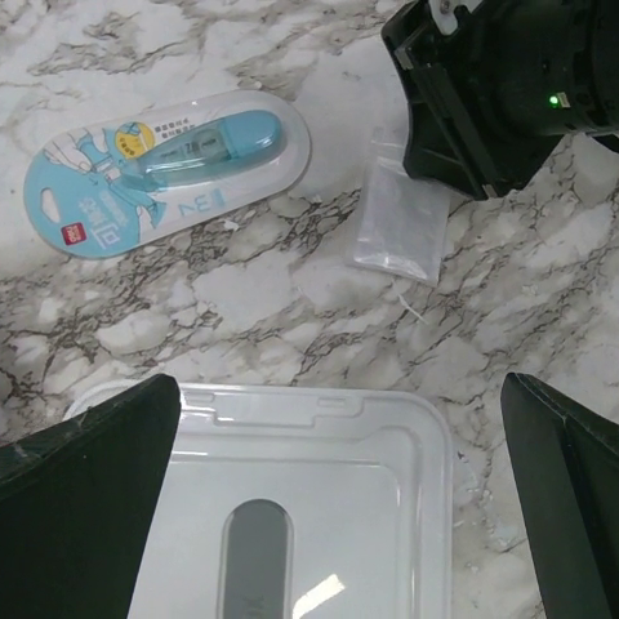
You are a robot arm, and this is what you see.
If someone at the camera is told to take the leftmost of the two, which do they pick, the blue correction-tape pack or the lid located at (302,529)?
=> The blue correction-tape pack
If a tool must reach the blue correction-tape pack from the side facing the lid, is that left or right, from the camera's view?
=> Right
